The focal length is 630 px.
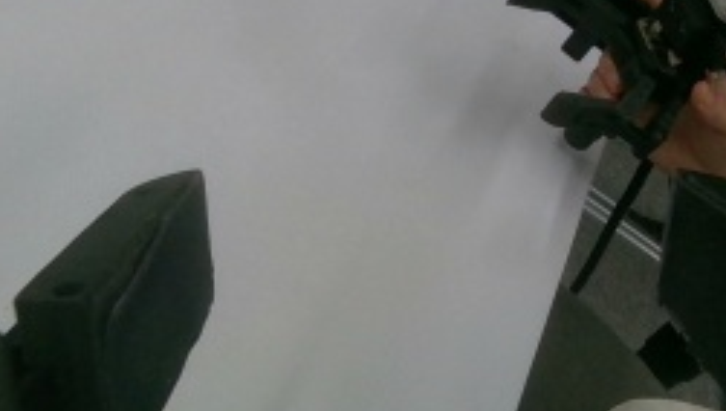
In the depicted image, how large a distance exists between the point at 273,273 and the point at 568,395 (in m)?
0.31

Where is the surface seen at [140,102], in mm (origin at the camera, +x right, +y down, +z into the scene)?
(-133, -61, 373)

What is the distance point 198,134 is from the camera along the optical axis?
378mm

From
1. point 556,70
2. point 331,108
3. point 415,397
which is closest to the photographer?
point 415,397

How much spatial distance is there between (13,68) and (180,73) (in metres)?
0.09

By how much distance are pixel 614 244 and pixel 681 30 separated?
1.24 meters

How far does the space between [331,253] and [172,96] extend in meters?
0.14

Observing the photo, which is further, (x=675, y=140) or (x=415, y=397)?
(x=675, y=140)

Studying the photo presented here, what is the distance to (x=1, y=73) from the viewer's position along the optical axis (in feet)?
1.13

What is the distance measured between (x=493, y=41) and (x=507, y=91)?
0.05 m

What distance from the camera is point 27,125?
1.108 feet

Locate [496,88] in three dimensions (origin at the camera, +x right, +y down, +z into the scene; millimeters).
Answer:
(109, -97, 510)

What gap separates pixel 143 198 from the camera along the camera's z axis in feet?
0.28

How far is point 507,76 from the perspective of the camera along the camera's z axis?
1.714 feet

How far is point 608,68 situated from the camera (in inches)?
16.83

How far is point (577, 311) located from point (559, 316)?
0.093ft

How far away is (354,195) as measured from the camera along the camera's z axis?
40.4 cm

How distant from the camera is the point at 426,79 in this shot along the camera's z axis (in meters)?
0.48

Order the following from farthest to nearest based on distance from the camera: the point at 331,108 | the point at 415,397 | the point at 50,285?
1. the point at 331,108
2. the point at 415,397
3. the point at 50,285

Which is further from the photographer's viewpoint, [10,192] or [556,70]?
[556,70]

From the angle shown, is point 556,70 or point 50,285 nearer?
point 50,285

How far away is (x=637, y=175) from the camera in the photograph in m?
0.57

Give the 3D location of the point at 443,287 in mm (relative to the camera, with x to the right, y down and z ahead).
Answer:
(51, 51, 397)
